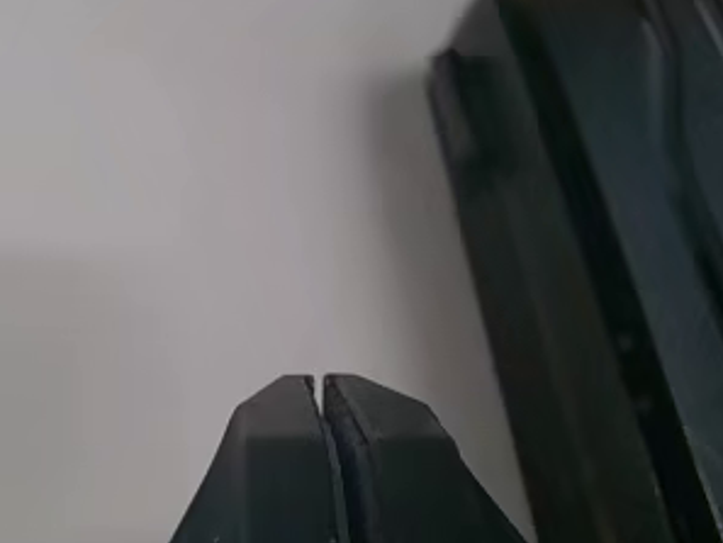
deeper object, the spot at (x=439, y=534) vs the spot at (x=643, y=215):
The spot at (x=643, y=215)
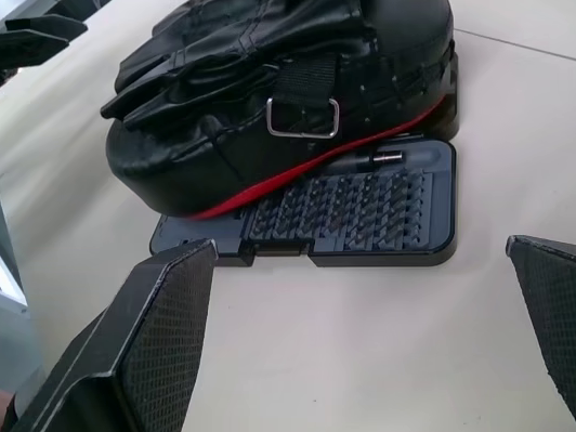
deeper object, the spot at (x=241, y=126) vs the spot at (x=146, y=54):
The spot at (x=146, y=54)
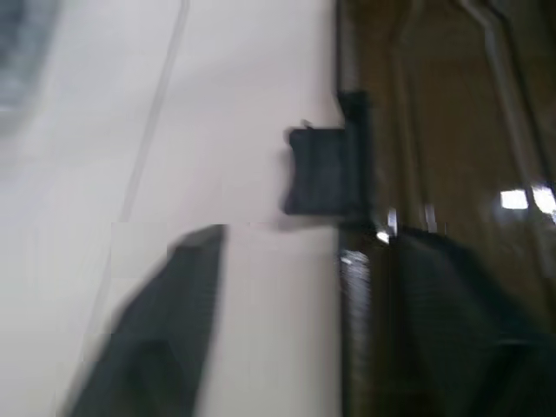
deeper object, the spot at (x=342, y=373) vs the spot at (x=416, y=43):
The spot at (x=416, y=43)
